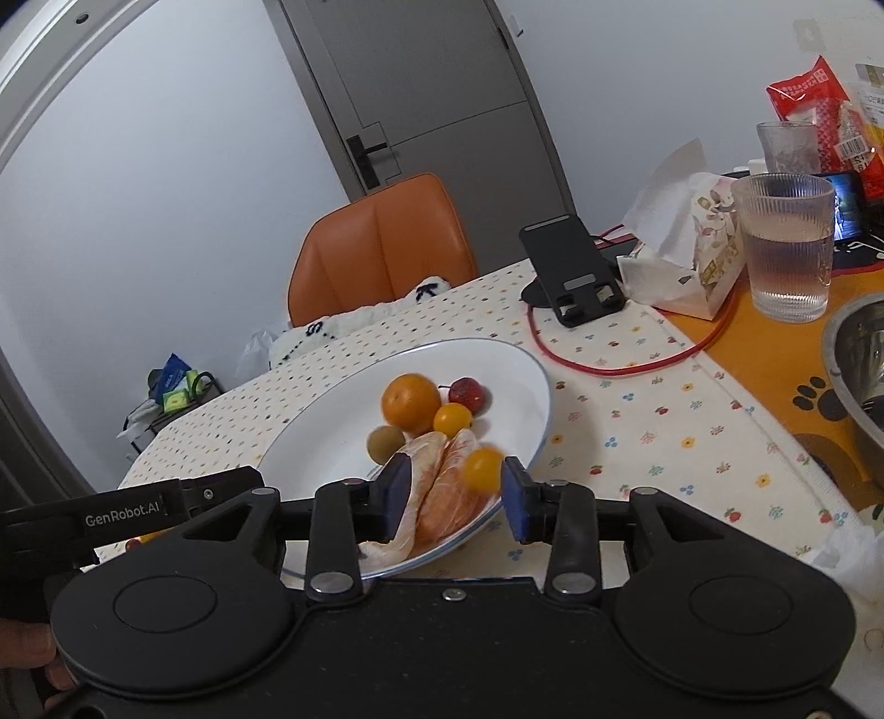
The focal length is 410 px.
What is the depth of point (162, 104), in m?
1.211
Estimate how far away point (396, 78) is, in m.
1.363
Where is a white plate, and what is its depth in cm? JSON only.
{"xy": [320, 448], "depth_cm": 29.8}
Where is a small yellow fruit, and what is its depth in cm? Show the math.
Pixel: (480, 473)
Opposite edges: (479, 493), (484, 447)
Apparent size = √((484 − 479)² + (493 − 447)²) = 46 px
Actual size ≈ 2.4 cm
Depth = focal length × actual size / apparent size = 410 × 2.4 / 46 = 21.4 cm
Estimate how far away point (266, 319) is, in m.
1.749
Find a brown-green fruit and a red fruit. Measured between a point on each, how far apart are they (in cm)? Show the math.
Brown-green fruit: at (385, 440), depth ≈ 25.3 cm
Red fruit: at (468, 392), depth ≈ 27.1 cm
Offset across the image ≈ 6.0 cm
Depth offset = 27.1 − 25.3 = 1.8 cm
Straight-line distance = √(offset across the image² + depth offset²) = √(6.0² + 1.8²) = 6.3 cm
